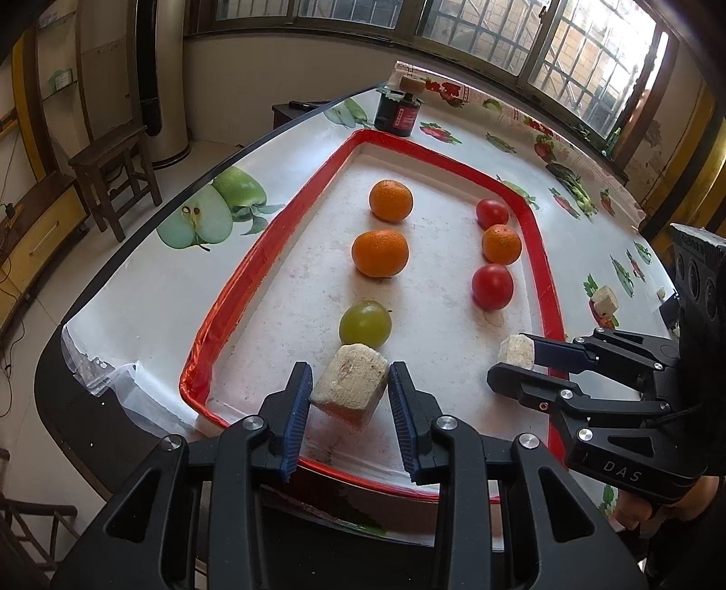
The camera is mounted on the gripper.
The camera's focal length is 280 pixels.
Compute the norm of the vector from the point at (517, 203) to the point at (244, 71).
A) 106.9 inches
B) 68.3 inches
B
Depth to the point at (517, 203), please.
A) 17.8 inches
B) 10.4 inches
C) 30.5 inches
B
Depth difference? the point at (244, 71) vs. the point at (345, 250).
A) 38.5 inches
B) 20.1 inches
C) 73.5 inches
A
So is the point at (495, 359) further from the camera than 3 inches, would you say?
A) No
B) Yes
B
